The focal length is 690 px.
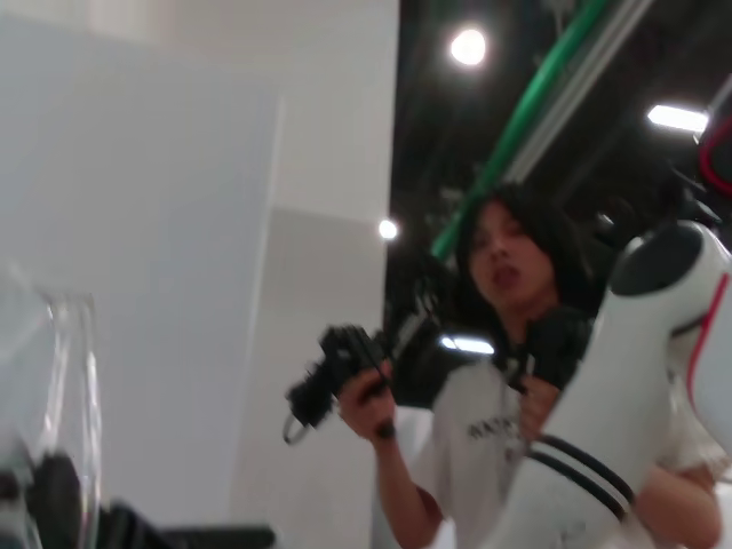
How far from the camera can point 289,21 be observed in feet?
8.089

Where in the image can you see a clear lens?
(57, 379)

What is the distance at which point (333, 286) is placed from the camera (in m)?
2.065

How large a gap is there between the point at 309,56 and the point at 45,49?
157.4cm

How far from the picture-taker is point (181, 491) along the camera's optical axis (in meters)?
0.746

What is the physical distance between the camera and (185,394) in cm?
79.0

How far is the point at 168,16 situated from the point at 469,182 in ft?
10.519

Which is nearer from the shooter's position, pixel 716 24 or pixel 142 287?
pixel 142 287

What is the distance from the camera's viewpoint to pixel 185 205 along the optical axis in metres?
0.893

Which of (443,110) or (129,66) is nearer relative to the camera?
(129,66)

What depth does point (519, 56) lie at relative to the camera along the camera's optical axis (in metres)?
3.959

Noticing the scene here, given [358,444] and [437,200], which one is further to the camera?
[437,200]

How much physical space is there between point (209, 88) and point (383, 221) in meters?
1.259

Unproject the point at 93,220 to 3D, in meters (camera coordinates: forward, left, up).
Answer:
(0.848, 0.321, 0.070)

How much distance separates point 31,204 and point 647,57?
338.0 centimetres

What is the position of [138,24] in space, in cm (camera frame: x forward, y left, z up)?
(186.4, 58.2, 67.2)

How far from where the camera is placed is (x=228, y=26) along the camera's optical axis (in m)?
2.382

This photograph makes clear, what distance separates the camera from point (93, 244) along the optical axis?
2.740 feet
